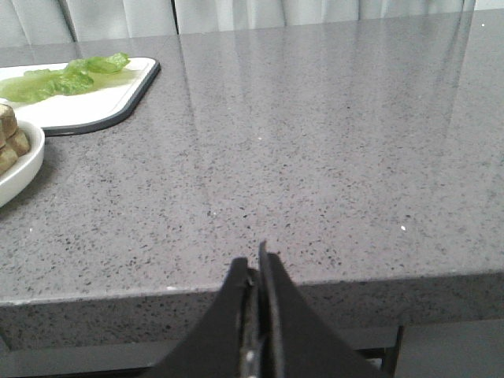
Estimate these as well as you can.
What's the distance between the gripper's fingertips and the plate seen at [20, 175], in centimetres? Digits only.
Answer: 23
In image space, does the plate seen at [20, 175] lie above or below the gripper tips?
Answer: above
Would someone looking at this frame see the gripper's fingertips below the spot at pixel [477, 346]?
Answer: no
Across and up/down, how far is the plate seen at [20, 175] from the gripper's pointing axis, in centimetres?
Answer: left: 16, down: 2
